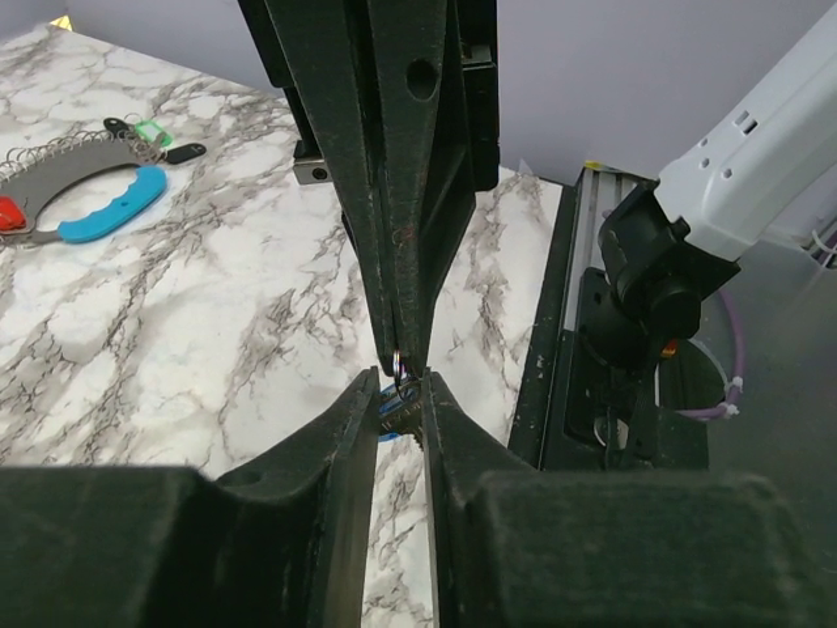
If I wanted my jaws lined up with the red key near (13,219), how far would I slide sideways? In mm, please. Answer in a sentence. To be in line with the red key near (13,219), the fingertips should slide 337 mm to the left.
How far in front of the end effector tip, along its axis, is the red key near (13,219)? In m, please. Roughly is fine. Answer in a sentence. The gripper's remaining advance to be level with the red key near (13,219) is 0.26 m.
